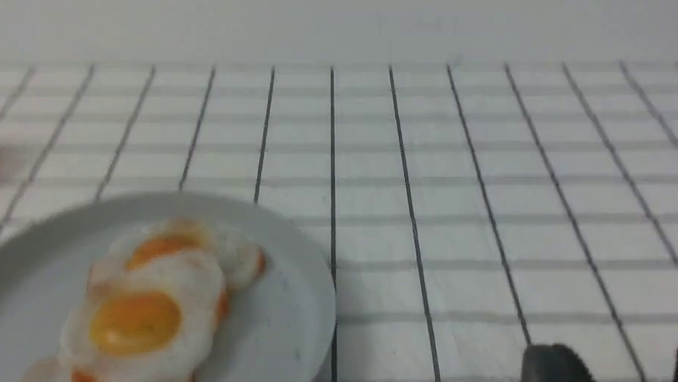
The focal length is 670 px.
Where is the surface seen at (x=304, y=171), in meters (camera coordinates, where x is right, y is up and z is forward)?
(-0.022, 0.013, 0.441)

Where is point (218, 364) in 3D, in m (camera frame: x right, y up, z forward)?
(-0.056, -0.080, 0.308)

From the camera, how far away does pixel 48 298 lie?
1.134 ft

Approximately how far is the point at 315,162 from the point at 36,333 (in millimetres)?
199

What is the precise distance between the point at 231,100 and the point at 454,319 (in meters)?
0.272

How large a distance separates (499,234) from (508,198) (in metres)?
0.038

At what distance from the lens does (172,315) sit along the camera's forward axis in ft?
1.024

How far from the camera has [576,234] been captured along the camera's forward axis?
0.384 m

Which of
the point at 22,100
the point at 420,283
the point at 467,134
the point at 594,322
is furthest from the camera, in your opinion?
the point at 22,100

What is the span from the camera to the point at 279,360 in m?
0.309

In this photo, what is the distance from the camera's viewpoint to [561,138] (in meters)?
0.472

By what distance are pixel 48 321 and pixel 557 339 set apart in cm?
24.8

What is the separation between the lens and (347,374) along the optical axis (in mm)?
303

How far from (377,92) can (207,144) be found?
0.465 ft

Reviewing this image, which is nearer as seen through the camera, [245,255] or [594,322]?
[594,322]

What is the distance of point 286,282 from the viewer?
13.82 inches

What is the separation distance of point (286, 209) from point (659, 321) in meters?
0.213

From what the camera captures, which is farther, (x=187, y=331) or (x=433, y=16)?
(x=433, y=16)

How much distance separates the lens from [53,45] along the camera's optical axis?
1.821ft

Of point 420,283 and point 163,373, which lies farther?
point 420,283

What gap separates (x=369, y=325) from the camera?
0.328 meters

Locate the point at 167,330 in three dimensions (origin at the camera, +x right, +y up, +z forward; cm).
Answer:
(-7.8, -6.3, 30.6)

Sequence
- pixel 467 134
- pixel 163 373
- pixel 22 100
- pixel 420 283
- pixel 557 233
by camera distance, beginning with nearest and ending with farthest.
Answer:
pixel 163 373 < pixel 420 283 < pixel 557 233 < pixel 467 134 < pixel 22 100
